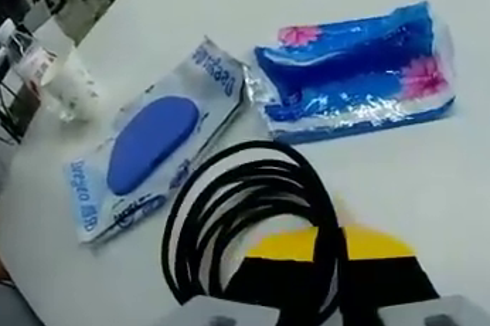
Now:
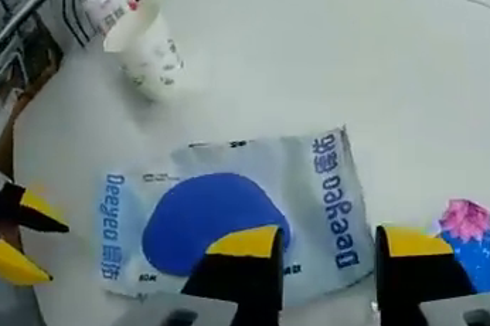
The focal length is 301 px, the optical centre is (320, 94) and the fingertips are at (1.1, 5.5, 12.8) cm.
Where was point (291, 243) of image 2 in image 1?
[199, 108]
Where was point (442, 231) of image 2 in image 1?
[284, 45]
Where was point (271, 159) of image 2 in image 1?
[171, 82]
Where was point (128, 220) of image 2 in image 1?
[94, 180]
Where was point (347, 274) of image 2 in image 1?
[233, 93]
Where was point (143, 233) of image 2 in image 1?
[107, 179]
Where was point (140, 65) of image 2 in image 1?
[70, 85]
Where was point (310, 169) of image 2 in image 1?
[195, 67]
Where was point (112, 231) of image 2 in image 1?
[85, 194]
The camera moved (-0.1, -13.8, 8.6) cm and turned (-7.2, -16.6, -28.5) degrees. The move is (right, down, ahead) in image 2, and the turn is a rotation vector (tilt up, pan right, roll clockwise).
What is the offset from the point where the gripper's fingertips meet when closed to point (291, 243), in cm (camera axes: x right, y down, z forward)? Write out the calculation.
In image 1: (199, 108)
Lens distortion: too large to triangulate
Depth by eye ≈ 16.0 cm
Right of the camera ≈ -1.7 cm
Down from the camera ≈ 8.7 cm
From the fingertips = (right, down, depth) - fingertips = (-1.7, 8.7, 16.0) - (1.1, 5.5, 12.8) = (-2.8, 3.2, 3.2) cm
Is that point where the fingertips would close? no
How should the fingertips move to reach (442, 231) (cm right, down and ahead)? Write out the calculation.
In image 1: (284, 45)
Lens distortion: too large to triangulate
Depth by eye ≈ 14.8 cm
Right of the camera ≈ 7.0 cm
Down from the camera ≈ 7.8 cm
From the fingertips = (right, down, depth) - fingertips = (7.0, 7.8, 14.8) - (1.1, 5.5, 12.8) = (5.9, 2.3, 2.0) cm
Is that point where the fingertips would close? no
